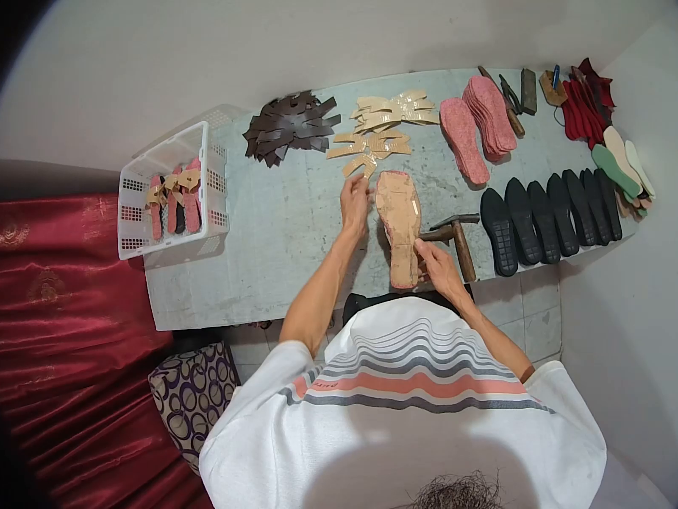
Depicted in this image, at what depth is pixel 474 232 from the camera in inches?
25.09

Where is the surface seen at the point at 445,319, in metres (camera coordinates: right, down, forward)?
(0.180, 0.112, 0.408)

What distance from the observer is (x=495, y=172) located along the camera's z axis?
619 mm

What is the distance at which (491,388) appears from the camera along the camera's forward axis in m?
0.201

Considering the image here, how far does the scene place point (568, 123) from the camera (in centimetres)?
54.2

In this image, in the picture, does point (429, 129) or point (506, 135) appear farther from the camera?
point (429, 129)

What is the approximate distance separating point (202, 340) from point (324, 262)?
1209 mm

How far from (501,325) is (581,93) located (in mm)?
1322

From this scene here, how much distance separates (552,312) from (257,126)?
1.804m

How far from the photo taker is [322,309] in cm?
44.6

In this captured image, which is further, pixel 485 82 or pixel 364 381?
pixel 485 82

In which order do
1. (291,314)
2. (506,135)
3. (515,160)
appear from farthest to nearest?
(515,160), (506,135), (291,314)

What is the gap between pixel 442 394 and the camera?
0.199 m

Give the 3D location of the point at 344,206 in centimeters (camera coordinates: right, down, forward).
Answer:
(1.2, -10.0, 53.7)

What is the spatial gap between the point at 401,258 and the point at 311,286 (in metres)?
0.191

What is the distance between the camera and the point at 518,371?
34.5 centimetres

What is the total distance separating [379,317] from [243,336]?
1.479 m

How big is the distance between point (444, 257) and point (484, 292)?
0.997m

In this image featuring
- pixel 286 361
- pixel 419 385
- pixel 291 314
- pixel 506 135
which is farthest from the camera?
pixel 506 135

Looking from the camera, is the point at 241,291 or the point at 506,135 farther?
the point at 241,291

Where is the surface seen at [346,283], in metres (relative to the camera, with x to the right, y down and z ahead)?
(0.020, 0.079, 0.701)

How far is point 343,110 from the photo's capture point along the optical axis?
0.698m

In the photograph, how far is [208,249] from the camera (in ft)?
2.602
